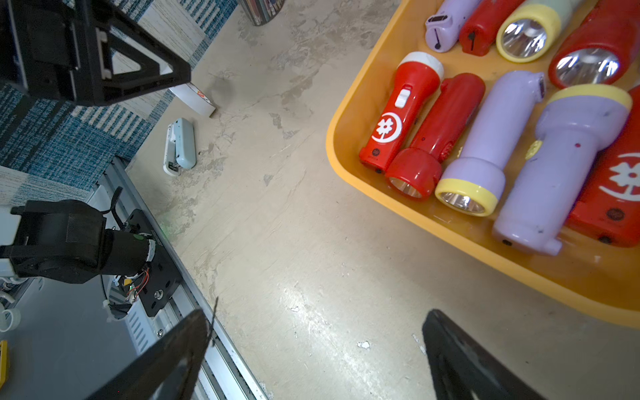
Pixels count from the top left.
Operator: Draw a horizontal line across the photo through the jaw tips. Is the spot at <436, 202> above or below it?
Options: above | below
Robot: above
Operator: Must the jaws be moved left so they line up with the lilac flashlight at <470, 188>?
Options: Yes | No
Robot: No
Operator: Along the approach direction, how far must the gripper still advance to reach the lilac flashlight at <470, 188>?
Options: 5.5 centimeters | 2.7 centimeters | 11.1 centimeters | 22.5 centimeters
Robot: 11.1 centimeters
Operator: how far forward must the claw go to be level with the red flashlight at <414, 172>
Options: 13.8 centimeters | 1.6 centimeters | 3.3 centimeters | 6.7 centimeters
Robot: 13.8 centimeters
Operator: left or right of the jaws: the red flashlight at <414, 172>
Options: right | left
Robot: right
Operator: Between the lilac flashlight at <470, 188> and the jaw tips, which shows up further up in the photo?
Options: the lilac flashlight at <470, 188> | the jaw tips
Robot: the lilac flashlight at <470, 188>
